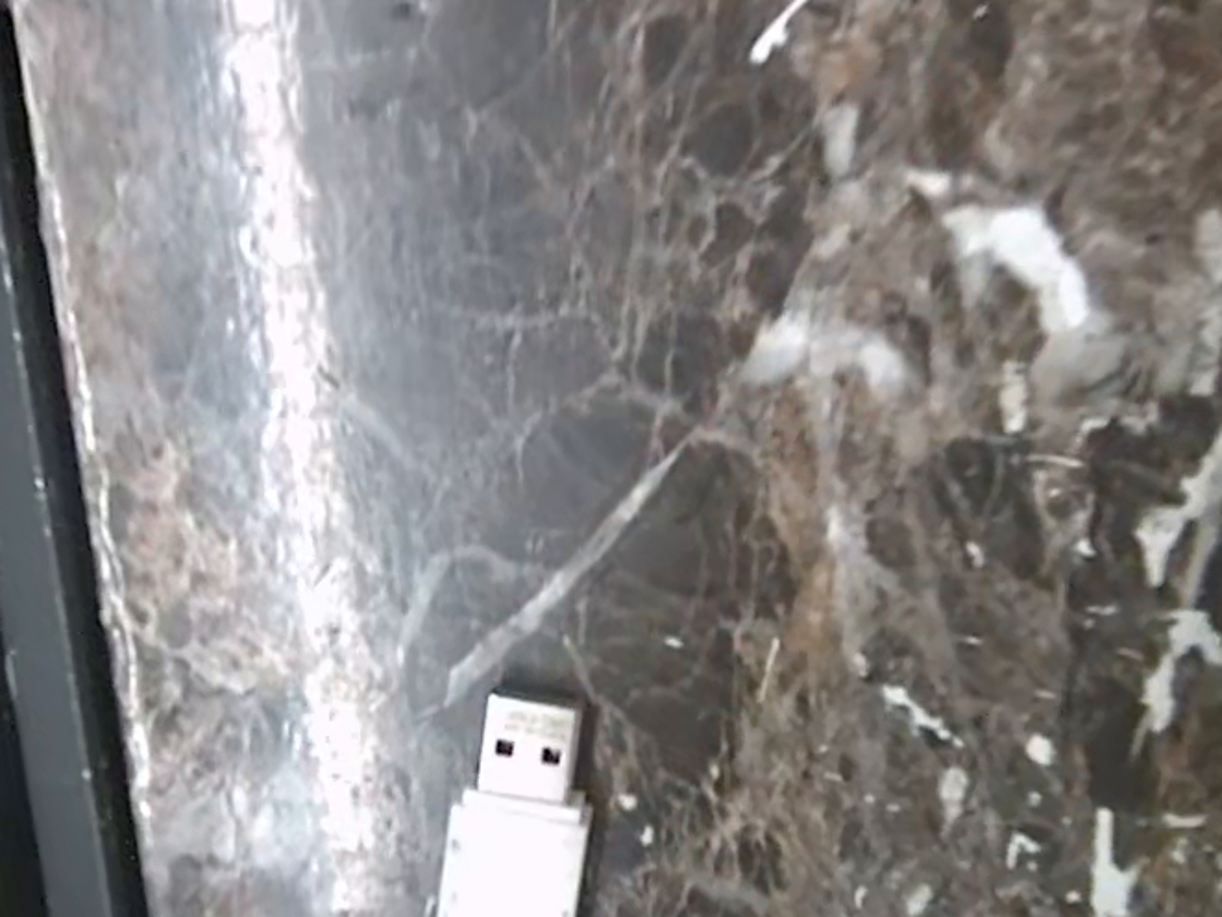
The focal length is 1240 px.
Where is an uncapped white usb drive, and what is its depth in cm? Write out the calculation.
Location: (507, 912)
Edges: (438, 889), (580, 909)
Span in pixels = √((580 − 438)² + (909 − 889)²) = 143 px
Real span ≈ 1.8 cm
Depth = focal length × real span / span in pixels = 1240 × 1.8 / 143 = 15.6 cm
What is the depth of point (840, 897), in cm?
16.5
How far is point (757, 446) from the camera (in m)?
0.155
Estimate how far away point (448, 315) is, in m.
0.154
